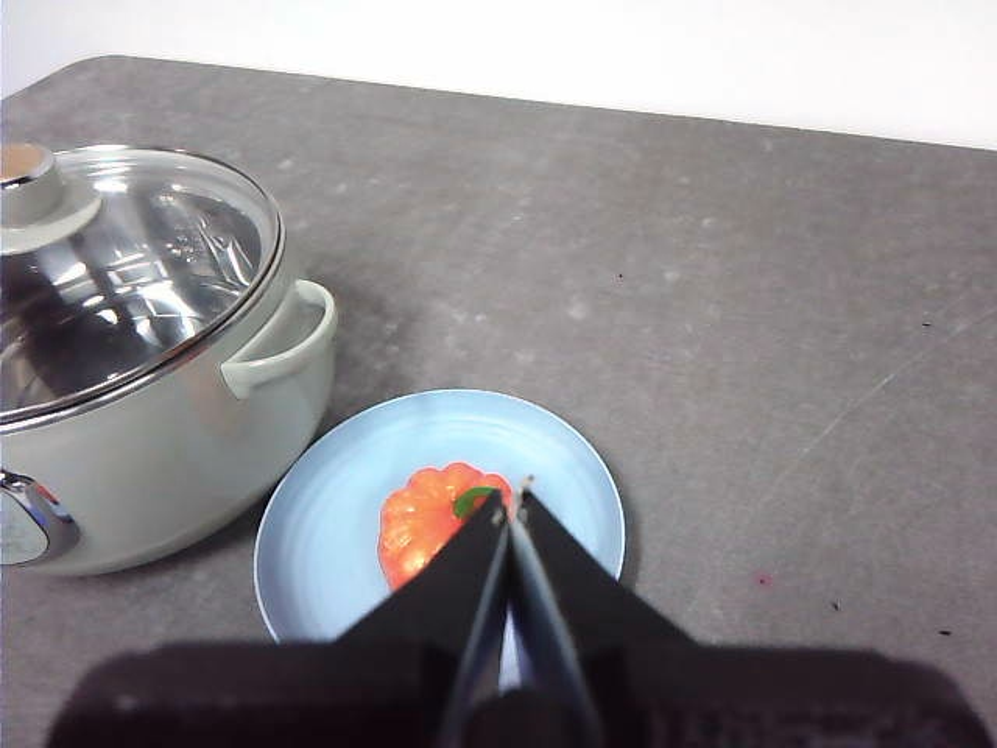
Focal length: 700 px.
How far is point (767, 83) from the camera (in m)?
0.70
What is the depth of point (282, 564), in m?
0.38
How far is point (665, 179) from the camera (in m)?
0.66
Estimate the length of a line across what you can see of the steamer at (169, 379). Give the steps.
Real span ≈ 24.7 cm
Endpoints: (169, 150), (169, 555)
Apparent span = 555 − 150 = 405 px
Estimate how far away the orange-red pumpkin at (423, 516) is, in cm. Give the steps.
Real span ≈ 6.6 cm
Endpoints: (379, 551), (483, 472)
Apparent span = √((483 − 379)² + (551 − 472)²) = 131 px
Depth = focal length × real span ÷ apparent span = 700 × 6.6 ÷ 131 = 35.3 cm
